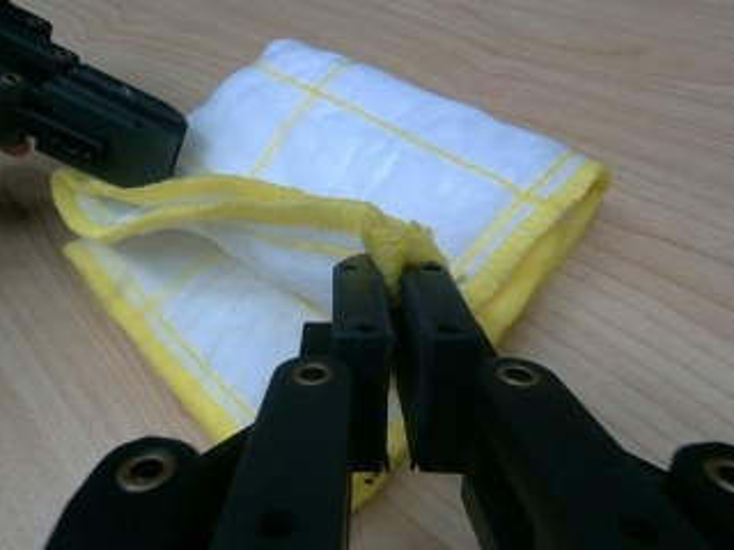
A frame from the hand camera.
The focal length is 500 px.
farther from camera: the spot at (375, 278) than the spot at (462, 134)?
no

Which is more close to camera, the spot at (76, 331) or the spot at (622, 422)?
the spot at (622, 422)

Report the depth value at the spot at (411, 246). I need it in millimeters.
101 millimeters

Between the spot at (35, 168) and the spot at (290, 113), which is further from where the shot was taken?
the spot at (35, 168)

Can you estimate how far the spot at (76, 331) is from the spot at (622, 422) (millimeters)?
171 millimeters

